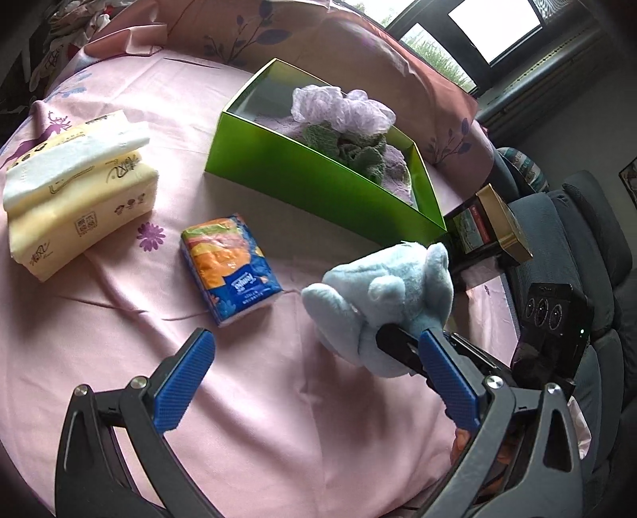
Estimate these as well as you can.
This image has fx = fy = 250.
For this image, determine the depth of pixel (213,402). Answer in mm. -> 130 mm.
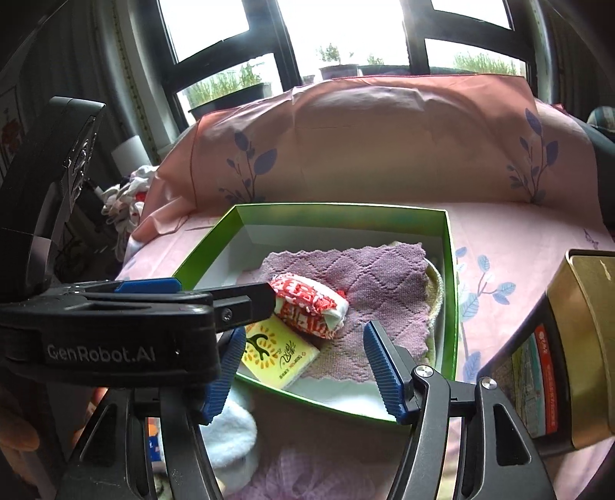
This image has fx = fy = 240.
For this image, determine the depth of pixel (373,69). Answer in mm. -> 800 mm.
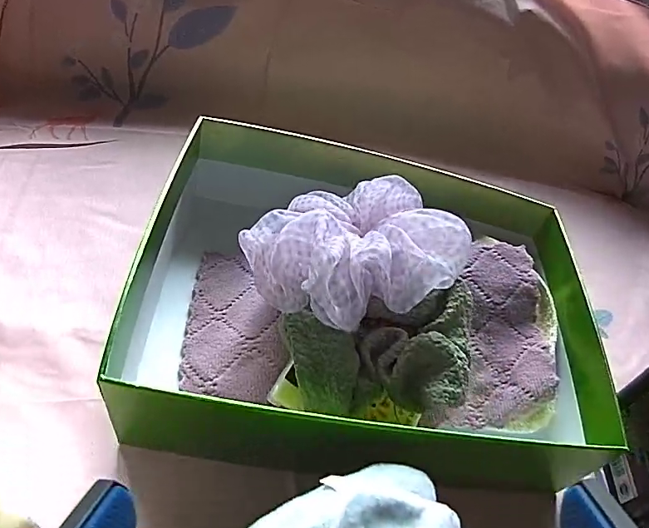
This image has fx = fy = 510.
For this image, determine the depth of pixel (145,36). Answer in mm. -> 435 mm.
